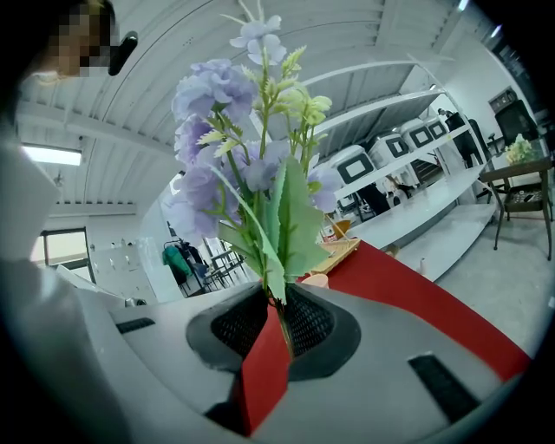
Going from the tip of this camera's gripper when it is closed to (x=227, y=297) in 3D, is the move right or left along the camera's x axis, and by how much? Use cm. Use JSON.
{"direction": "left", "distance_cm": 2.6}

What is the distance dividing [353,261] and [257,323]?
1.413 feet

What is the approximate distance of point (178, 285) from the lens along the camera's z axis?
91.58 inches

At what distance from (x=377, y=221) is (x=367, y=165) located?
540mm

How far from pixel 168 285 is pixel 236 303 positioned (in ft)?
9.963

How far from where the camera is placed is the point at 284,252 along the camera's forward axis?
95mm

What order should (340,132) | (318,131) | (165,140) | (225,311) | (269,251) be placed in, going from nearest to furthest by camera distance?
(225,311) → (269,251) → (318,131) → (340,132) → (165,140)

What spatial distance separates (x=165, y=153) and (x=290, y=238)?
2.383 metres

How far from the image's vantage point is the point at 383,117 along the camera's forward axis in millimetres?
745

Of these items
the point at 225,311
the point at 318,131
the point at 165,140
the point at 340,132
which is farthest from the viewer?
the point at 165,140

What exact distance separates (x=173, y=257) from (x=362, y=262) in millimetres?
3551

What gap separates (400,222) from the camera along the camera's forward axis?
0.746 metres

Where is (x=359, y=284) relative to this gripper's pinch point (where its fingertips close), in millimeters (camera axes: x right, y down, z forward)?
(213, 112, 175)

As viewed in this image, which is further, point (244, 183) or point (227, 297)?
point (244, 183)

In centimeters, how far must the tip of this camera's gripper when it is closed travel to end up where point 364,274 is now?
33.2

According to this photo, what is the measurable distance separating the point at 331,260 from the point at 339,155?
2.372 ft

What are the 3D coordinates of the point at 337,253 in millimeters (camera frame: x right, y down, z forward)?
(237, 134, 485)

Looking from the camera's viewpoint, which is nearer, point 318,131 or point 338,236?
point 318,131

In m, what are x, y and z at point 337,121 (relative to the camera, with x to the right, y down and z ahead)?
(0.373, -0.612, 0.666)

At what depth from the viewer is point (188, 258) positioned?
109.40 inches

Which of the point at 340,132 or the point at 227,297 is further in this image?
the point at 340,132

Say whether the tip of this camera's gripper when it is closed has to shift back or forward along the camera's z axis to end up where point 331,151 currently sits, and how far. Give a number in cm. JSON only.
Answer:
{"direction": "forward", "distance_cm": 103.7}

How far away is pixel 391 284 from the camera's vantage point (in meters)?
0.217

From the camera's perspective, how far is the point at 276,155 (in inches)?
3.84

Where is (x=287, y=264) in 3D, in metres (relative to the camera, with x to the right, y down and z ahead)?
(0.007, 0.034, 0.097)

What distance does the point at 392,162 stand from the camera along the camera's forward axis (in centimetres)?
66.4

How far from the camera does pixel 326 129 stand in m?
0.703
